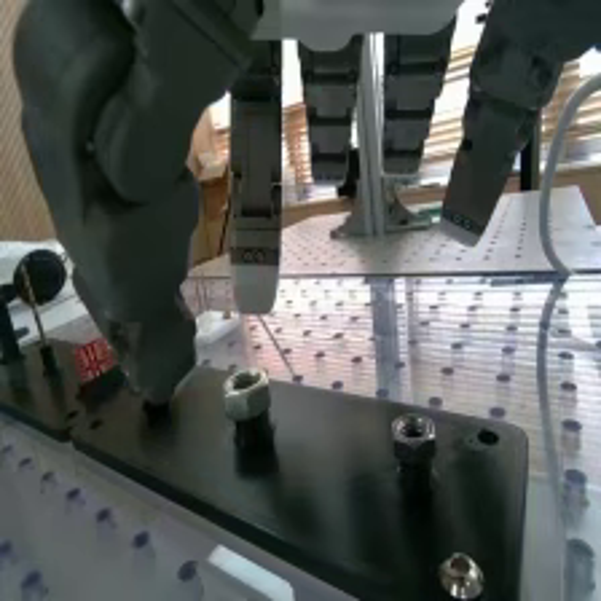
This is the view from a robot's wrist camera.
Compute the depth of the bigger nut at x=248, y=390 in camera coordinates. 5.8 inches.
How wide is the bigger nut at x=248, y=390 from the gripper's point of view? 0.7 inches.
